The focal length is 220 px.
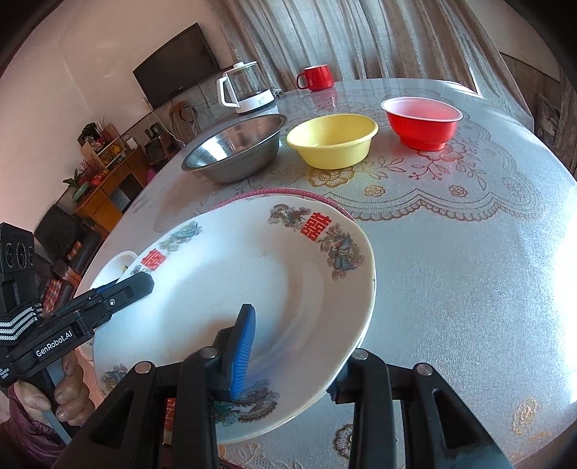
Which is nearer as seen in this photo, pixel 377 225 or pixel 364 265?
pixel 364 265

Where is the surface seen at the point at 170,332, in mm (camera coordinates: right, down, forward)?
(-85, 60, 143)

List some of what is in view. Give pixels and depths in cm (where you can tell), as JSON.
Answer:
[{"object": "yellow bowl", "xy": [331, 141]}, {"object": "steel bowl", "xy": [234, 148]}, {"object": "pink-rimmed plate", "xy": [273, 191]}, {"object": "red bowl", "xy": [420, 122], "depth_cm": 18.3}, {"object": "round table", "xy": [468, 270], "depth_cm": 12.2}]

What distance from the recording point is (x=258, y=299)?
0.472 feet

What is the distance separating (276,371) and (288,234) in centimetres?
9.7

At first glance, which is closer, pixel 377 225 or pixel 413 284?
pixel 413 284

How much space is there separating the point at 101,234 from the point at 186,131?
153.4 cm

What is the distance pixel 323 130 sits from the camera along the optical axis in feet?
0.904

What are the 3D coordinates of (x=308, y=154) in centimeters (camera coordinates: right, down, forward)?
(2.9, -11.0, 23.2)

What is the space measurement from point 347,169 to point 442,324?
198 mm

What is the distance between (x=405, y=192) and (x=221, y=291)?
192 mm

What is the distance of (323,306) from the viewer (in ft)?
0.374

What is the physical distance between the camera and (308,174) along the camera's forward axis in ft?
0.848

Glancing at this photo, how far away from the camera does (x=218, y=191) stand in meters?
0.306

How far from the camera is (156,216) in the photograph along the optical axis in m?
0.338

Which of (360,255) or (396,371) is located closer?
(396,371)

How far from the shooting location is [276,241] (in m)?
0.166

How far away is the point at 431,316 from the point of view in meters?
0.117
